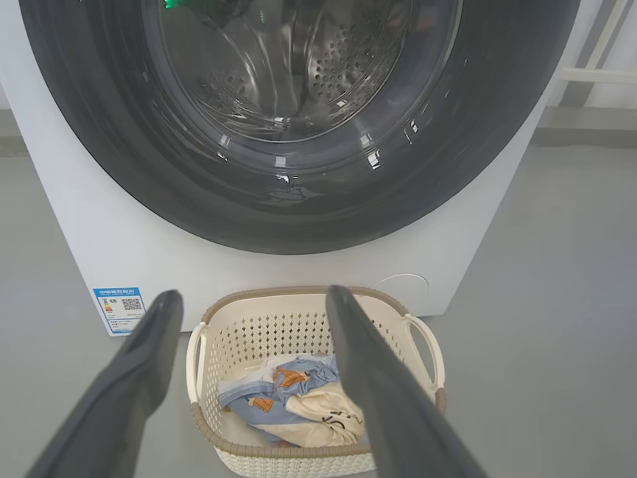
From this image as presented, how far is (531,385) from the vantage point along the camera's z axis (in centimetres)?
60.5

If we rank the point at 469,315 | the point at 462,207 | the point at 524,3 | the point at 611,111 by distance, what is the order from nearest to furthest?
1. the point at 524,3
2. the point at 462,207
3. the point at 469,315
4. the point at 611,111

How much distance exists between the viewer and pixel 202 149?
0.381m

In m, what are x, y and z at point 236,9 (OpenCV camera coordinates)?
(-0.082, -0.231, 0.356)

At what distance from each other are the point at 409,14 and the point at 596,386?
0.609 meters

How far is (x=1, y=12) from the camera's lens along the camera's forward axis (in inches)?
10.67

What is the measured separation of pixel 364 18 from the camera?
39.0cm

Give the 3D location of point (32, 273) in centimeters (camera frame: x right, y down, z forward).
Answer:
(-55.8, 6.9, 64.1)

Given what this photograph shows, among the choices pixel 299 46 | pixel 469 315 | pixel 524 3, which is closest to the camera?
pixel 524 3

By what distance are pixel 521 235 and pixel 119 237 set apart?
863 millimetres

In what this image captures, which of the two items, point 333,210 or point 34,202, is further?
point 34,202

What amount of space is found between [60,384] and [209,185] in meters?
0.391

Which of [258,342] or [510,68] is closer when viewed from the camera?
[510,68]

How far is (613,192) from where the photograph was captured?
1.125 meters

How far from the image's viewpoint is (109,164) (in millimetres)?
346

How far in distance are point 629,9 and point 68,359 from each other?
182.1 centimetres

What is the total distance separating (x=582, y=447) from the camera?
1.770ft

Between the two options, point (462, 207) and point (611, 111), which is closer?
point (462, 207)

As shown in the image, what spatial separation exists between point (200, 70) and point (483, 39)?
0.277m

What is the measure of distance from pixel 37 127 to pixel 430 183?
42.3 centimetres

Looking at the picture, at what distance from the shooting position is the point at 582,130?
133.2 cm

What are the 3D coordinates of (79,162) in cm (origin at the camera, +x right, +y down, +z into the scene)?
(-26.0, -8.3, 36.5)

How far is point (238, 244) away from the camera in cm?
43.9
